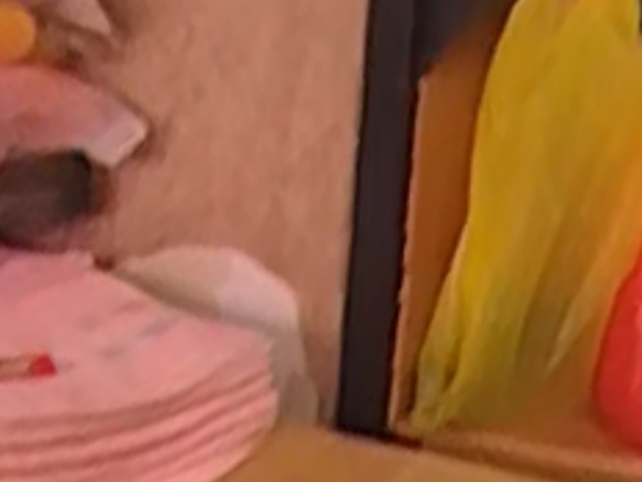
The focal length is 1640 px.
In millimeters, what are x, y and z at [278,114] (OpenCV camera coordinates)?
(-30, -88, 1147)

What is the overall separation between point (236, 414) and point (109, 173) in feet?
0.74

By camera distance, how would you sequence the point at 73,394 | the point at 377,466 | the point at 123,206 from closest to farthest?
the point at 73,394, the point at 377,466, the point at 123,206

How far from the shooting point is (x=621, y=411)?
1167mm

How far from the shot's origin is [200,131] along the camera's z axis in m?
1.20

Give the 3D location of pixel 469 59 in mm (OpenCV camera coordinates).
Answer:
(99, -123, 1137)

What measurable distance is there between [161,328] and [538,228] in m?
0.27

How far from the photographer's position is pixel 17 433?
906 millimetres

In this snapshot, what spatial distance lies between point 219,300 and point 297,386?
8.4 cm

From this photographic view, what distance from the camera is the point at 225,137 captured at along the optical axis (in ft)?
3.84

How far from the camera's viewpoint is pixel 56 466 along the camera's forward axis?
3.081 feet

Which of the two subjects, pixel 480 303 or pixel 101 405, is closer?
pixel 101 405

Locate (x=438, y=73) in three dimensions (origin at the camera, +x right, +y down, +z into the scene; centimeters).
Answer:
(7.9, -11.4, 113.8)

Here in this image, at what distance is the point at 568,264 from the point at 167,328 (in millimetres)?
278

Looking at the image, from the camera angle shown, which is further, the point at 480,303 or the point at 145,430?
the point at 480,303

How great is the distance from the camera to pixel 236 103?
3.813 ft

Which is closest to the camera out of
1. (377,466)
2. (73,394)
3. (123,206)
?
(73,394)

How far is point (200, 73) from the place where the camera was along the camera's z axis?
118.0 centimetres

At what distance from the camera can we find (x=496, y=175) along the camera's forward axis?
3.751 ft

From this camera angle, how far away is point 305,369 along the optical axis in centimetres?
118.2

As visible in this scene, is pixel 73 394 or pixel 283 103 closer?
pixel 73 394

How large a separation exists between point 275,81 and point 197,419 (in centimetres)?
27.1

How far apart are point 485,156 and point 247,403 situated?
0.789 ft
